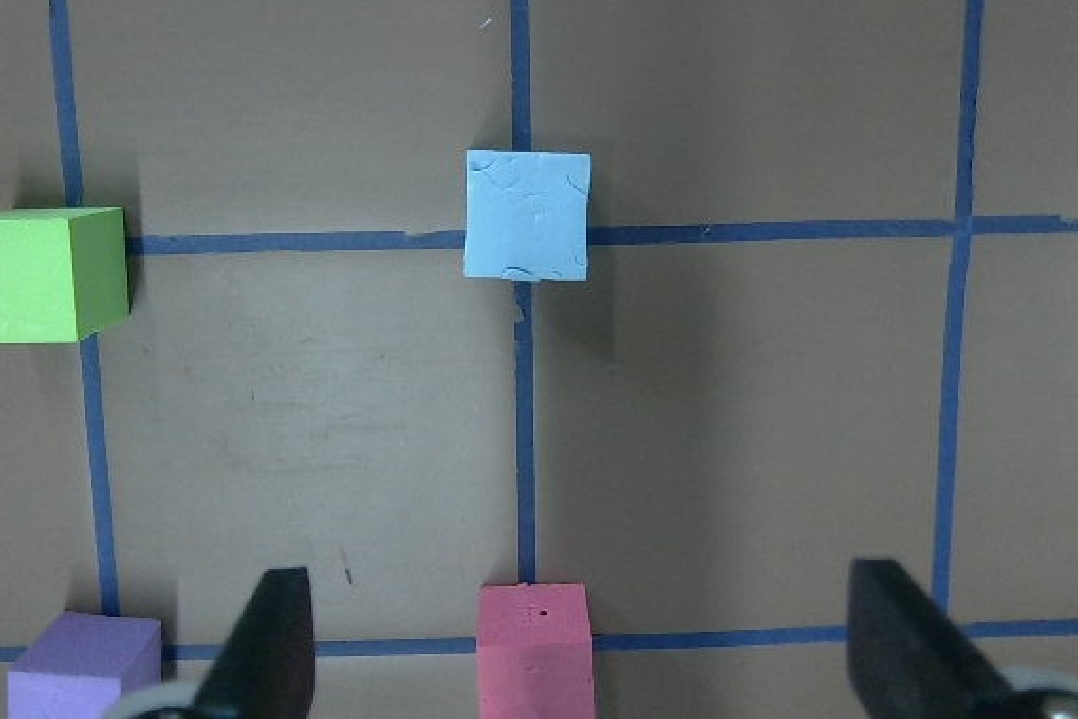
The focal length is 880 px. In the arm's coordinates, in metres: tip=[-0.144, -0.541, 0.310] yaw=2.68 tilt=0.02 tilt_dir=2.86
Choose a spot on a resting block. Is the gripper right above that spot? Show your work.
Resting block: pixel (35, 274)
Where the gripper would land: (523, 306)
Gap right in the picture ≈ -0.235 m
Gap up in the picture ≈ 0.030 m
Picture right, in the arm's axes = (cos(yaw), sin(yaw)) = (cos(2.68), sin(2.68)) = (-0.895, 0.445)
Picture up, in the arm's axes = (-sin(yaw), cos(yaw)) = (-0.445, -0.895)
Move = gap right × picture right + gap up × picture up = -0.235 × (-0.895, 0.445) + 0.030 × (-0.445, -0.895) = (0.197, -0.131) m
Goal = tip + move = (-0.144, -0.541) + (0.197, -0.131) = (0.053, -0.672) m
Distance to move = √(0.197² + (-0.131)²) = 0.237 m
Lined up (within 0.02 m)? 0.237 ≥ 0.02, so no
